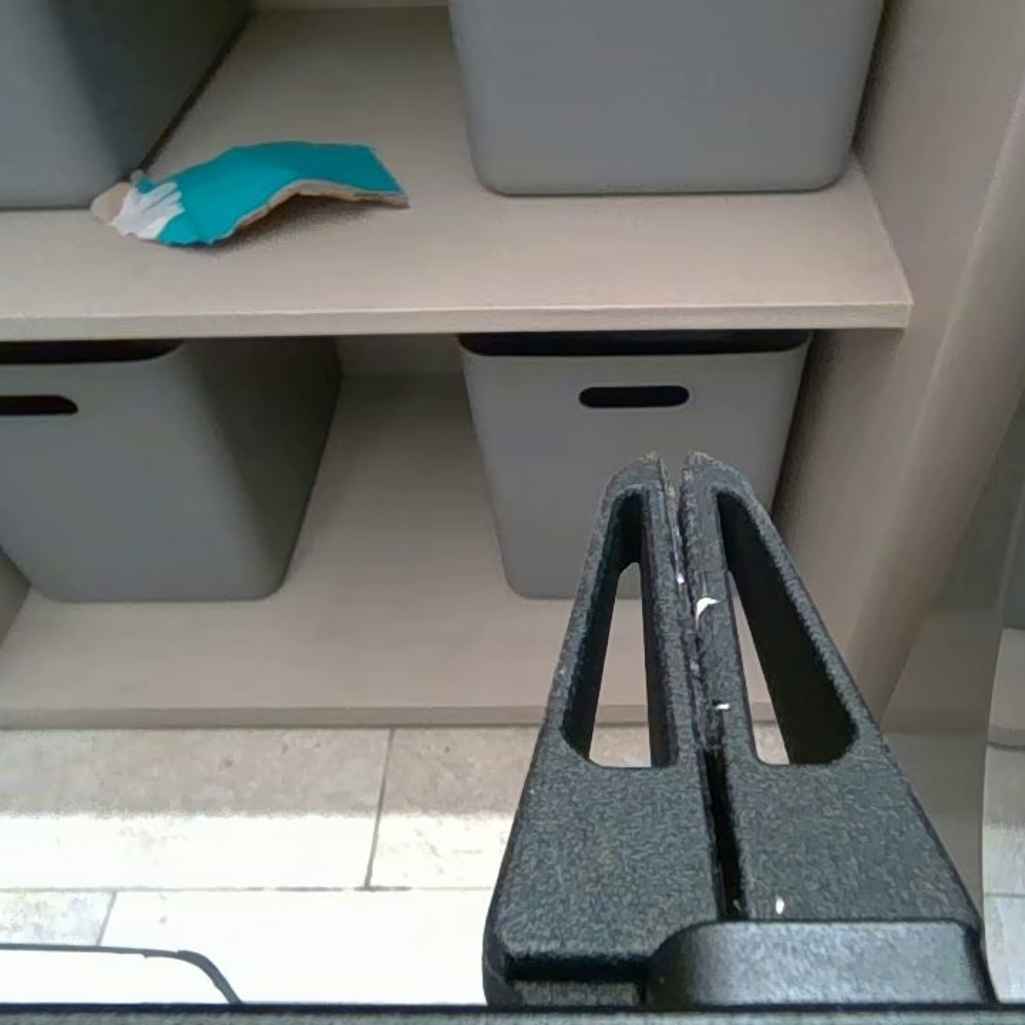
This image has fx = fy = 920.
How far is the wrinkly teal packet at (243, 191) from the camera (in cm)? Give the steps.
Real span ≈ 17.0 cm
Edges: (109, 221), (381, 162)
Span in the image = √((381 − 109)² + (221 − 162)²) = 278 px
Distance from the camera = focal length × real span ÷ span in the image = 920 × 17.0 ÷ 278 = 56.3 cm
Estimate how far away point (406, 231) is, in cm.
55.0
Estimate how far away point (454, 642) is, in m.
0.84
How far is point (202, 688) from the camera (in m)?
0.82
